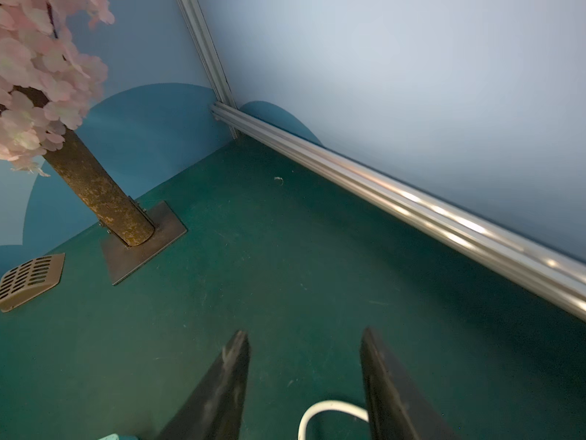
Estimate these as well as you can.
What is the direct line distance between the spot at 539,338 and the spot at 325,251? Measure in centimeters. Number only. 26.6
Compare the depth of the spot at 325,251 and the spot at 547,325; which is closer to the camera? spot at 547,325
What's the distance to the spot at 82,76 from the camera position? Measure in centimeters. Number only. 34.9
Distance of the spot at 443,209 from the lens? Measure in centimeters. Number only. 29.7
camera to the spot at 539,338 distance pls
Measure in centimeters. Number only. 26.6
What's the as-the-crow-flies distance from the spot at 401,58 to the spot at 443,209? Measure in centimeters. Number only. 17.5
